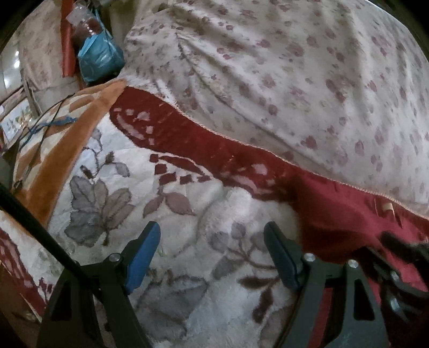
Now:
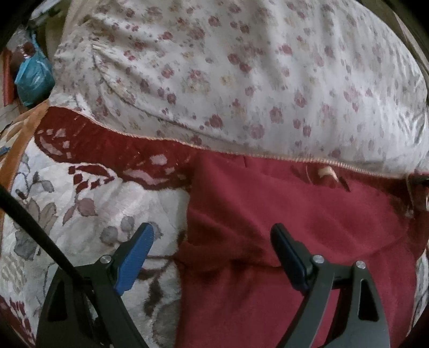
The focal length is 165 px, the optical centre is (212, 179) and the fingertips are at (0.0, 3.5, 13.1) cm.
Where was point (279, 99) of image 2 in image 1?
[364, 134]
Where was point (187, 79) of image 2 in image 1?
[289, 95]
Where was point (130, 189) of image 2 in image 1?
[241, 196]
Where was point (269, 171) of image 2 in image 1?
[351, 199]
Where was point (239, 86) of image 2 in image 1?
[334, 113]
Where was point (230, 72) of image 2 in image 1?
[328, 98]
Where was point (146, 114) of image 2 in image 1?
[243, 118]
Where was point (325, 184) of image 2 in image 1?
[387, 218]
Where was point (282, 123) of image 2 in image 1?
[362, 155]
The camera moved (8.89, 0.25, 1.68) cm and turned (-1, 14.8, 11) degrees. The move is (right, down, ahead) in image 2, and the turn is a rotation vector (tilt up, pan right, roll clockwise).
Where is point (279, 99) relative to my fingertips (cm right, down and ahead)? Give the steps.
Same point in image 1: (364, 134)
Lens distortion: too large to triangulate
Estimated depth ≈ 25.2 cm
Right of the camera ≈ 12.0 cm
Down from the camera ≈ -14.2 cm
From the fingertips = (right, down, depth) - fingertips = (12.0, -14.2, 25.2) - (0.0, 3.5, 13.1) = (12.0, -17.7, 12.1) cm
Between the fingers? no
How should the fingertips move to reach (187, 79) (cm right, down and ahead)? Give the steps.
Same point in image 1: (289, 95)
Lens distortion: too large to triangulate
Estimated depth ≈ 26.4 cm
Right of the camera ≈ -4.6 cm
Down from the camera ≈ -18.6 cm
From the fingertips = (right, down, depth) - fingertips = (-4.6, -18.6, 26.4) - (0.0, 3.5, 13.1) = (-4.6, -22.1, 13.3) cm
Between the fingers? no
